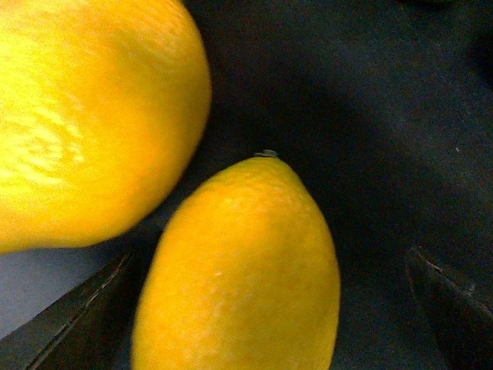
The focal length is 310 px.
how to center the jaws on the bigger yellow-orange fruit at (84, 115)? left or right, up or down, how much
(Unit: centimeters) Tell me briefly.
Translate 4.2 centimeters to the left and 5.1 centimeters up.
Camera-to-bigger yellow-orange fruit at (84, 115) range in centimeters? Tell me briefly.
6.4 centimeters or so.
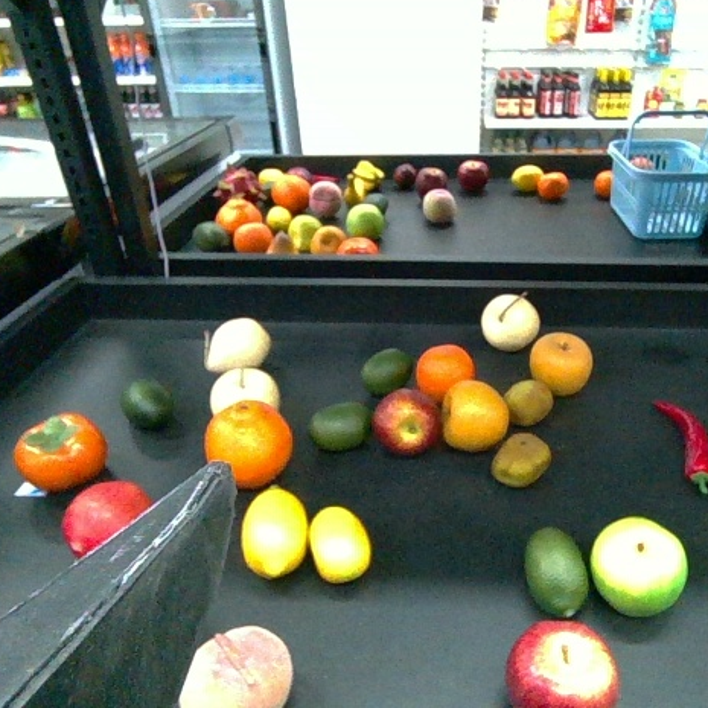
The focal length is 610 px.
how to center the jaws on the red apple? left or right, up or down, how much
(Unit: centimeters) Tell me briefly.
Translate 8.5 centimeters to the right and 37.4 centimeters down.
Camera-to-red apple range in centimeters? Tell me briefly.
46.3 centimeters or so.
